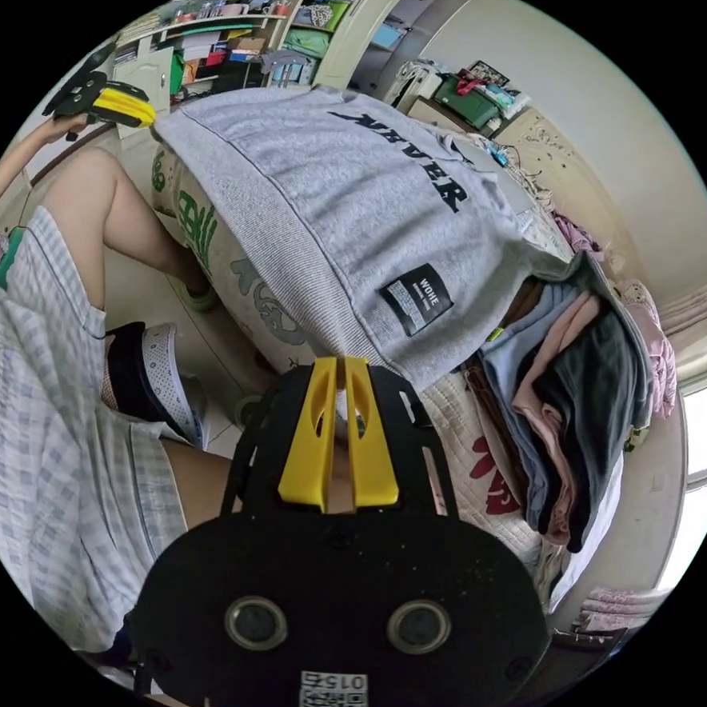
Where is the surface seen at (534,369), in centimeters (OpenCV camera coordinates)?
(22.4, 1.7, 23.1)

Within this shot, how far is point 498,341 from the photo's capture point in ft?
0.857

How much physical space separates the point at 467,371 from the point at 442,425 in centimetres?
8.2

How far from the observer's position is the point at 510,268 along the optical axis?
334 millimetres

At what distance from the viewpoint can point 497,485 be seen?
0.913 ft

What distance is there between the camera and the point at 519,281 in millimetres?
317

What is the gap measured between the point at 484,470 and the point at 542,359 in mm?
182

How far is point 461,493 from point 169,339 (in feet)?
1.870

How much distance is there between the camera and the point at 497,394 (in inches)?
10.24

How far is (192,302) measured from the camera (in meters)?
0.653

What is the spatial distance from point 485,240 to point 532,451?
1.135 feet

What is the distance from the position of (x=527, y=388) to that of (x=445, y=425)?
122 millimetres

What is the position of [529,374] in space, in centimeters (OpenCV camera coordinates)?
(21.9, 2.3, 23.4)

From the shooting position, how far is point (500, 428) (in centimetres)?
27.4

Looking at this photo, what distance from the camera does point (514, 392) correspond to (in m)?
0.253

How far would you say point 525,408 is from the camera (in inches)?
9.18

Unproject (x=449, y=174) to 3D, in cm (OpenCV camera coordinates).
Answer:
(20.3, -36.7, 36.4)
